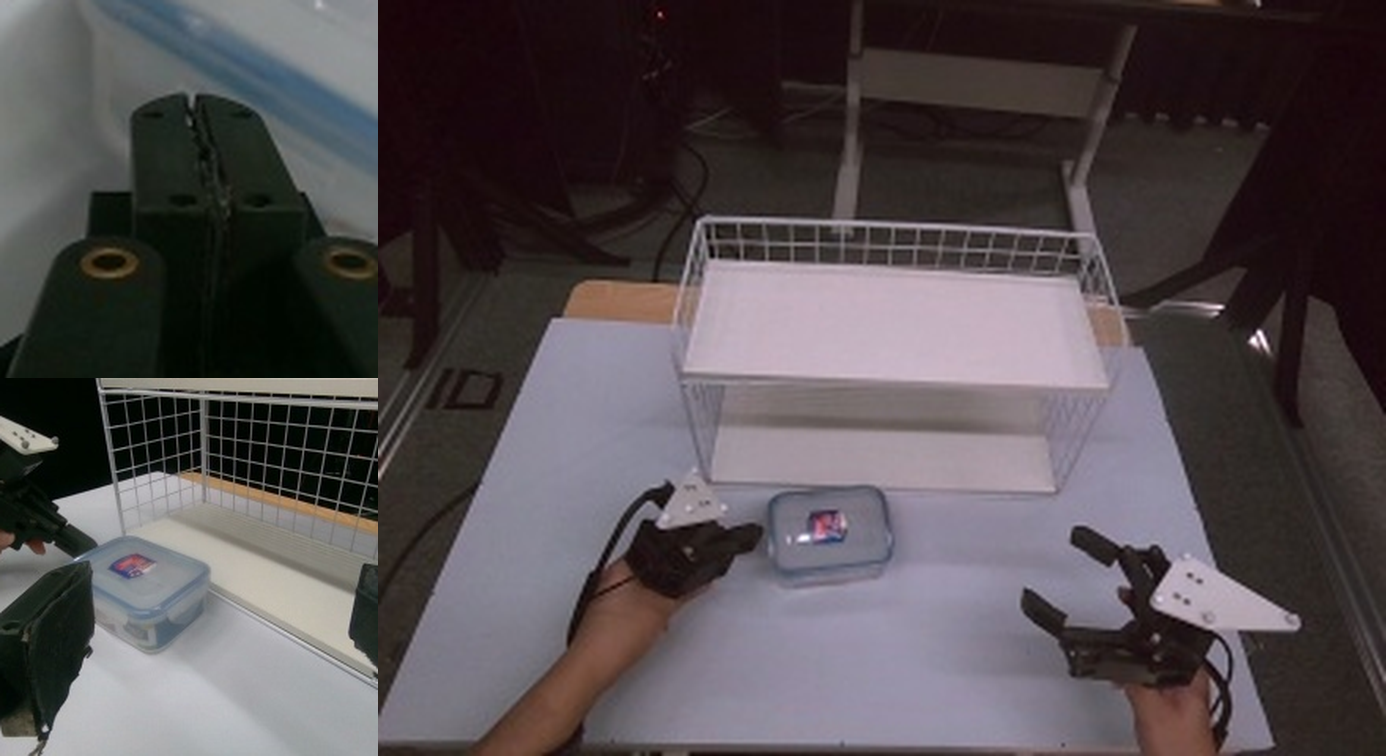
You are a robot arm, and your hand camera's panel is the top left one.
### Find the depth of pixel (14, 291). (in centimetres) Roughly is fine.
Approx. 13 cm

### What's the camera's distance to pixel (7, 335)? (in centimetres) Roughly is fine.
Approx. 13 cm

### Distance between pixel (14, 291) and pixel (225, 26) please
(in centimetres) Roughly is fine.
Approx. 7 cm

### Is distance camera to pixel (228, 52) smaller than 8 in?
Yes

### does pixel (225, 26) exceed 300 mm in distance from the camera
No

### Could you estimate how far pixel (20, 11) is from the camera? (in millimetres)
Approx. 165 mm

